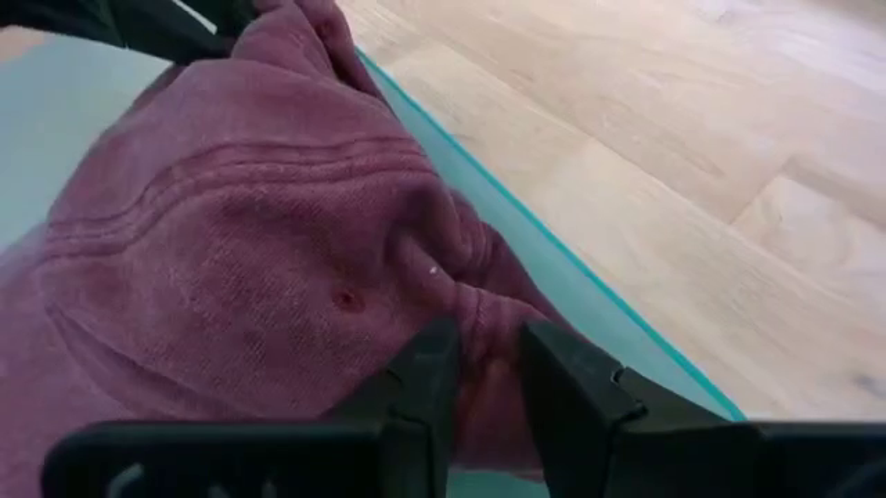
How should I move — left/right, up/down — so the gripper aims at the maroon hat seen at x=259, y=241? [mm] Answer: left by 49, up by 26
